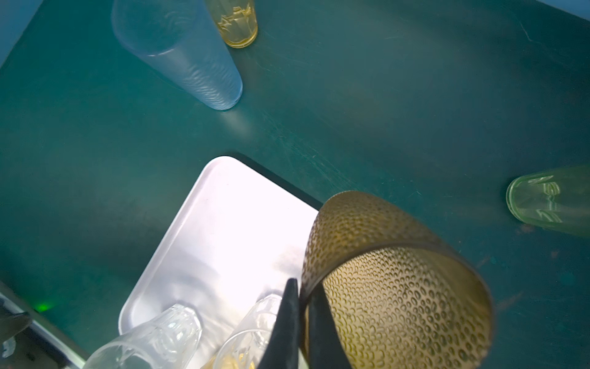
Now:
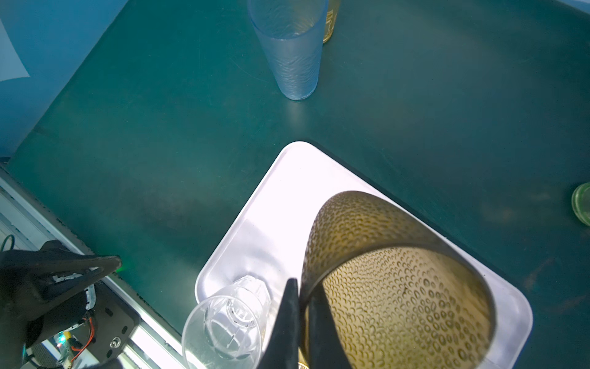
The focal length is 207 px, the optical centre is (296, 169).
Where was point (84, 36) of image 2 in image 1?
out of view
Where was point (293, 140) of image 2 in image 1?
[217, 154]
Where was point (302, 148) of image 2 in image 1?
[227, 163]
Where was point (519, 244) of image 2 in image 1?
[455, 247]
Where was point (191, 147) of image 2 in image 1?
[112, 170]
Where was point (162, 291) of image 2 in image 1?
[87, 328]
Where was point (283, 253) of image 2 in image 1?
[214, 278]
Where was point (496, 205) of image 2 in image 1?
[430, 208]
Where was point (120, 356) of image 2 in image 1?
out of view
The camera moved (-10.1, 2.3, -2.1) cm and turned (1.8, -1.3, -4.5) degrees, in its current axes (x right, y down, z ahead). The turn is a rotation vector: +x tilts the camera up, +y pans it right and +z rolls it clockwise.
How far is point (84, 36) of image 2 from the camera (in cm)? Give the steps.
Same point in image 1: out of view, so can't triangulate
Depth by eye ~ 38.5 cm
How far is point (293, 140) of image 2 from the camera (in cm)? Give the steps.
Same point in image 1: (217, 154)
Lens distortion: small
Corrected for the turn = (217, 154) rotated by (-1.8, 1.3, 4.5) degrees = (224, 155)
Disparity in x = 224 - 293 = -69 px
Pixels from centre = 224 - 296 = -72 px
Depth = (focal length * move right - pixels from centre * move ahead) / disparity = (207 * (-10.1) - (-72) * (-2.1)) / (-69) = (-2090.7 - 151.2) / (-69) = -2241.9 / (-69) = 32.5 cm
